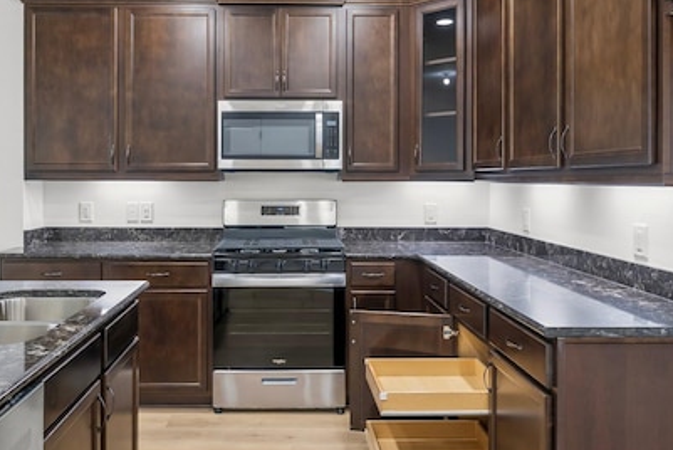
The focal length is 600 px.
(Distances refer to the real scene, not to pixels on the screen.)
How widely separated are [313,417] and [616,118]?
7.40ft

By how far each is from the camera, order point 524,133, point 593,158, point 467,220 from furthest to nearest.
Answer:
point 467,220 > point 524,133 > point 593,158

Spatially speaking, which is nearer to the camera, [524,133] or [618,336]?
[618,336]

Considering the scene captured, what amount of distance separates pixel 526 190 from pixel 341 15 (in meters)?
1.51

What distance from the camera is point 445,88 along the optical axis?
356cm

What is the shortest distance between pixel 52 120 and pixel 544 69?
2.75 m

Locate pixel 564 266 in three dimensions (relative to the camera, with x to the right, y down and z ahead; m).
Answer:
(1.10, 0.19, 3.01)

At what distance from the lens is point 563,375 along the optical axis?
1.79 m

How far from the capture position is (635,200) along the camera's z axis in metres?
2.46

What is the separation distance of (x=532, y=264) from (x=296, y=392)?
1455 mm

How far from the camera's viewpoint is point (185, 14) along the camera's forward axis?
348 cm

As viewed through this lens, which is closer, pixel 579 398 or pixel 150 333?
pixel 579 398

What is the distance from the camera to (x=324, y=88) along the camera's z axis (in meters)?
3.59

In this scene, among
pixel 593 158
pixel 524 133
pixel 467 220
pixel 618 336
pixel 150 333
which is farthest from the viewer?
pixel 467 220

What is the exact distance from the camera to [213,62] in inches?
139

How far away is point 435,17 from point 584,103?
5.41 feet

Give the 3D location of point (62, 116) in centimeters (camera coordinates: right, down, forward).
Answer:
(-166, -66, 345)

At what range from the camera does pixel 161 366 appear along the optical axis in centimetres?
338

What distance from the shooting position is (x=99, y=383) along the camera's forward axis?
1.85m

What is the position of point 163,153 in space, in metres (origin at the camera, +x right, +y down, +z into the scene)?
(-1.06, -0.44, 3.54)

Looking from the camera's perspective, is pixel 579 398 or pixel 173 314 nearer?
pixel 579 398

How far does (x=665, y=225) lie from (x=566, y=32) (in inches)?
31.2

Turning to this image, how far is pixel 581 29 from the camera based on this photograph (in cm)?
213
